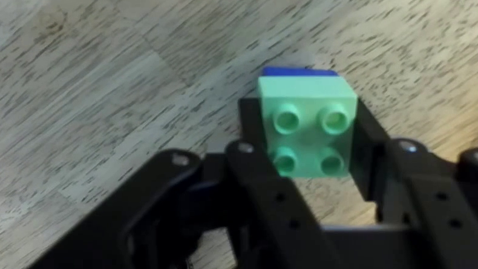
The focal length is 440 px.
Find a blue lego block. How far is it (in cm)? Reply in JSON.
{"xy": [300, 71], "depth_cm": 18.0}
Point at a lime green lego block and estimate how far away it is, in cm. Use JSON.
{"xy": [310, 127], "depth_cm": 15.1}
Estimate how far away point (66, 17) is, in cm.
17.6
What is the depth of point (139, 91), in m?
0.19
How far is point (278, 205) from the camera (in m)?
0.09
